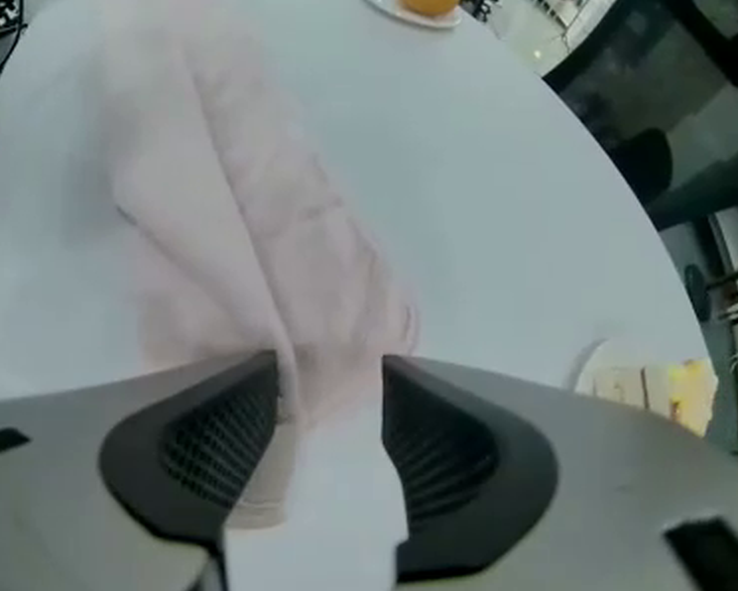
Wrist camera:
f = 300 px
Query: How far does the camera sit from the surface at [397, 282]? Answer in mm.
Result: It's 197 mm away.
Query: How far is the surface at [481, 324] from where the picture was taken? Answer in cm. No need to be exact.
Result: 21 cm or so.
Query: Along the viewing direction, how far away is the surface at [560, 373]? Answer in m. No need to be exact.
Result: About 0.22 m from the camera.
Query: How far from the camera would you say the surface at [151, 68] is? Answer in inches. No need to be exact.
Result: Estimated at 7 in.
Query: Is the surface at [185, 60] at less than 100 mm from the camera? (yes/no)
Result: No
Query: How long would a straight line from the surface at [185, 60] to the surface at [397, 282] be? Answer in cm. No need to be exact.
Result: I'd say 28 cm.
